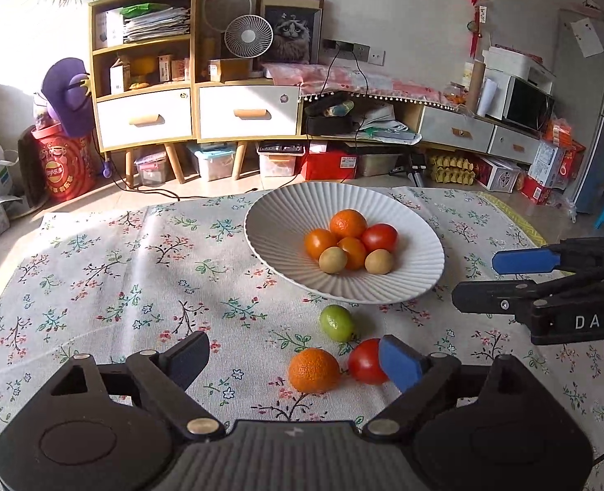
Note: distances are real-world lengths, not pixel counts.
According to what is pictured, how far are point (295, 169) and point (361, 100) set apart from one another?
39.2cm

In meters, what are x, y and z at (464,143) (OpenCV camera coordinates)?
(0.763, -0.489, 1.242)

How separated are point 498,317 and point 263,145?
40.48 inches

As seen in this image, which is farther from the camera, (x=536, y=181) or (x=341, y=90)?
(x=536, y=181)

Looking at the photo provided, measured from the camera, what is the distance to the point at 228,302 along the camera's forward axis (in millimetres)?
264

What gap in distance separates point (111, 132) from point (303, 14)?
0.877m

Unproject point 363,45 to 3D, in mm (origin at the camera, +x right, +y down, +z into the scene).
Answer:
(279, -901, 1146)

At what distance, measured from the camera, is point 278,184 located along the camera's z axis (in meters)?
1.162

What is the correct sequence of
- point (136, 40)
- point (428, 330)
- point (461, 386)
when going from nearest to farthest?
point (461, 386) → point (428, 330) → point (136, 40)

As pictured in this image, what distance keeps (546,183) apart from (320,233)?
180.9cm

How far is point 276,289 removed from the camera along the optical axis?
280 mm

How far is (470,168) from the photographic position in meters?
1.357

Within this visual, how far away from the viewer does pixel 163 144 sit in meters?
1.008

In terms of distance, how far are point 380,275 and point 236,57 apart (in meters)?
1.050

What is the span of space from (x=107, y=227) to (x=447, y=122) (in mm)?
1319

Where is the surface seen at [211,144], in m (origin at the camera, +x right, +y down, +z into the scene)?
(-0.347, -0.395, 1.108)

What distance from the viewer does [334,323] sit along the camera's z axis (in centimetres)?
23.3

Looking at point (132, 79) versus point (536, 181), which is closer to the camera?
point (132, 79)

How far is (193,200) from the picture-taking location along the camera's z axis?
399 mm

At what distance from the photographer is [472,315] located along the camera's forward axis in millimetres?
270

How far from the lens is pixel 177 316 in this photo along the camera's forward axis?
24.0 cm

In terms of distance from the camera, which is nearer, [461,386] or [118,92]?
[461,386]

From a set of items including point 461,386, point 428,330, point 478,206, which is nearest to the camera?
point 461,386
